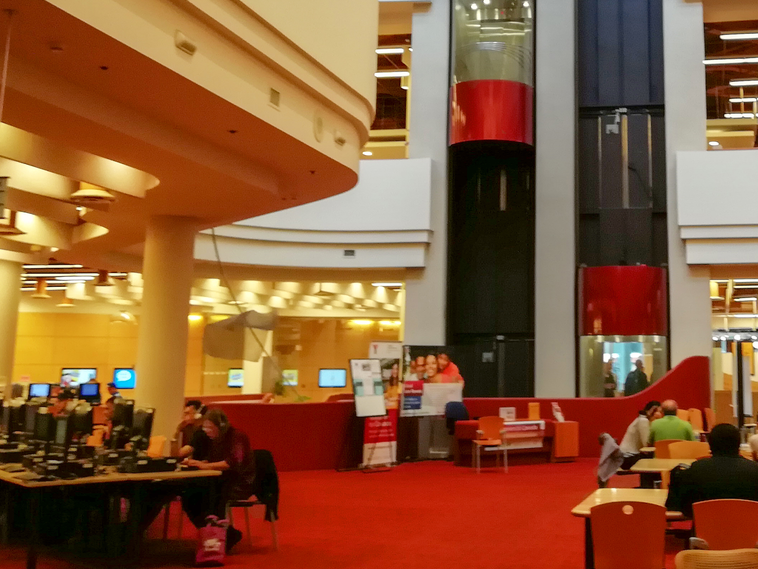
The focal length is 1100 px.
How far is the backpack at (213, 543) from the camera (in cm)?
916.1
